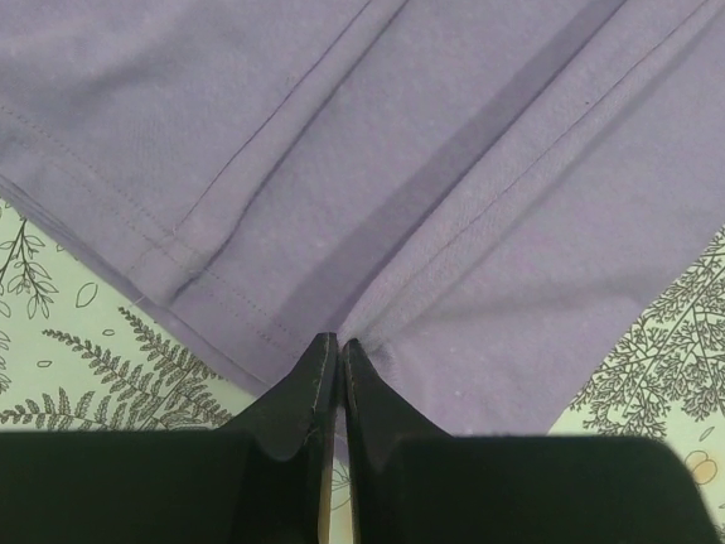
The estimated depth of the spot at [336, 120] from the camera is 6.8 in.
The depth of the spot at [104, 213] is 6.5 in.
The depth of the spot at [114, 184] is 6.5 in.
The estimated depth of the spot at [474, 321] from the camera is 7.0 in.
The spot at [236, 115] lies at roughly 6.6 in from the camera.
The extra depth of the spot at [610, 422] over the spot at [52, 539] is 6.5 in.
